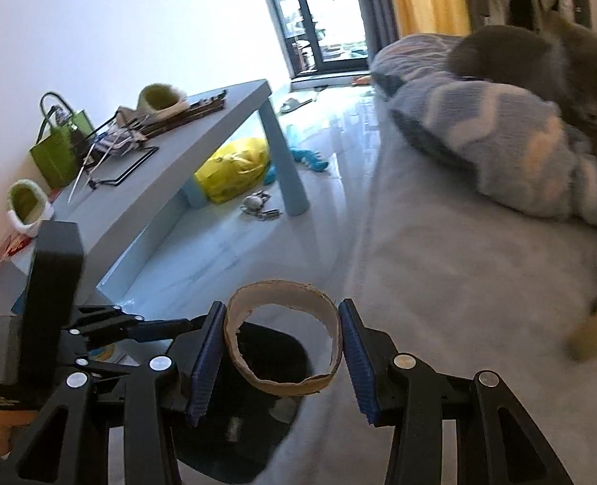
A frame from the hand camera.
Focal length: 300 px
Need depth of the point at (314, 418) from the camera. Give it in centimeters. 16.5 cm.
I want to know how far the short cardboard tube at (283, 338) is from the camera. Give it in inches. 15.2 in.
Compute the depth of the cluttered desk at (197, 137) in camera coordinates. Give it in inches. 20.0 in.
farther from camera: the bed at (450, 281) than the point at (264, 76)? No.
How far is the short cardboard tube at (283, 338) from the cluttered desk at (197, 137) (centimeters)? 39.0 cm.
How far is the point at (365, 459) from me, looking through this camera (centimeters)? 12.8 cm.
